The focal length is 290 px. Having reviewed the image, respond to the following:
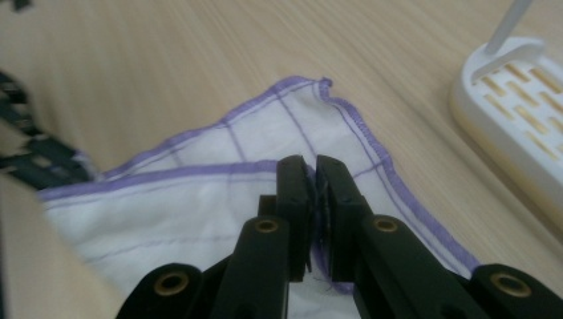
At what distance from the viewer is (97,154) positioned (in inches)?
8.73

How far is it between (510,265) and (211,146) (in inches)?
7.59

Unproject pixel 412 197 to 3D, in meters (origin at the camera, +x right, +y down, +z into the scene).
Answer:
(0.079, 0.023, 0.174)

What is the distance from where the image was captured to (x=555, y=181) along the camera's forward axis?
145 millimetres

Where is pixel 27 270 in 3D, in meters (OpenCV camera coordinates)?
(-0.170, 0.074, 0.192)

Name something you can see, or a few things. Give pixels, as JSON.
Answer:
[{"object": "cloth", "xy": [198, 200]}]

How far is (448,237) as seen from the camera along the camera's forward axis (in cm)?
16.2

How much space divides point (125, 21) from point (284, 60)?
0.563ft

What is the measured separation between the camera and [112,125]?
9.10 inches

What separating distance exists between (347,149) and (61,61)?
0.276 m

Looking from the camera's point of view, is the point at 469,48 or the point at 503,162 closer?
the point at 503,162

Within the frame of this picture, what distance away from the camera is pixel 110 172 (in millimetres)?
213

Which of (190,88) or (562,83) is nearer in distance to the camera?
(562,83)

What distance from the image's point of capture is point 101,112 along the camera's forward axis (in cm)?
23.8

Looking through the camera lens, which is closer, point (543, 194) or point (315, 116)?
point (543, 194)

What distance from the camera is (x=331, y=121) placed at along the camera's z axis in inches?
8.01

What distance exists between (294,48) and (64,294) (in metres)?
0.236

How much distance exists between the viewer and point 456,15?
0.738ft
